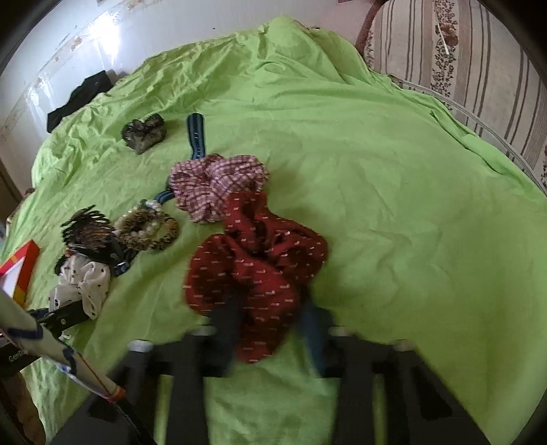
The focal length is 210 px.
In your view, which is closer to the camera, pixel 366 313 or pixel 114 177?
pixel 366 313

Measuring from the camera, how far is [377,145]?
199 millimetres

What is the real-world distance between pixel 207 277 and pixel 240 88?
1.383ft

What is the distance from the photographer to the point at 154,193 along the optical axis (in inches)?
9.20

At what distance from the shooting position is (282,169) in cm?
20.1

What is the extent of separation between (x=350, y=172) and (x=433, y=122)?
0.23 meters

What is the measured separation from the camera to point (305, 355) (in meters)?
0.10

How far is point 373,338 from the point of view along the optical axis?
9.5 cm

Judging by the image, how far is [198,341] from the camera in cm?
7.2

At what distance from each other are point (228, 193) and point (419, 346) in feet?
0.54

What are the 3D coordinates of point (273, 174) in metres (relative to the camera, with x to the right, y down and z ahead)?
(0.003, -0.060, 0.199)

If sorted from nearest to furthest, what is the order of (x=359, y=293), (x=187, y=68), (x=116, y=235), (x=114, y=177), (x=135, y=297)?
(x=359, y=293)
(x=135, y=297)
(x=116, y=235)
(x=114, y=177)
(x=187, y=68)

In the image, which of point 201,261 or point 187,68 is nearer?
point 201,261

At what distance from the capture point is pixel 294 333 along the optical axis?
0.11 m

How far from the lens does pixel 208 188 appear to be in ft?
0.55

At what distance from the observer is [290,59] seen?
0.30m

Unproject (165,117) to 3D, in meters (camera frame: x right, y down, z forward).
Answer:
(-0.226, -0.259, 0.363)

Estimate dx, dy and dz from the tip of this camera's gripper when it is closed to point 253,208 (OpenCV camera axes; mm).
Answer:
(-11, -54, 4)

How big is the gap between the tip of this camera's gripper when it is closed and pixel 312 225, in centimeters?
5.8

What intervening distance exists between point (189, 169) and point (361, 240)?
161 mm

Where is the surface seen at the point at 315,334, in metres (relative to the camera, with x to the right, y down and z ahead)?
(0.019, 0.041, 0.081)

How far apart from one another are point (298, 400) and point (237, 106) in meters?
0.44

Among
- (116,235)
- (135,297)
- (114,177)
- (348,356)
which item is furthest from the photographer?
(114,177)

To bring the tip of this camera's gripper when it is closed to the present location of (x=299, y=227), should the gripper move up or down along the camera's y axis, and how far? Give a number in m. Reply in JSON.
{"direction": "up", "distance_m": 0.042}

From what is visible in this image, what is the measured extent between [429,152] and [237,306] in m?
0.26

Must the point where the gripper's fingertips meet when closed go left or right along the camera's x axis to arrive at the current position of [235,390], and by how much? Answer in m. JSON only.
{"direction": "left", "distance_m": 0.020}

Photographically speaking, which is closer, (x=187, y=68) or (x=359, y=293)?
(x=359, y=293)
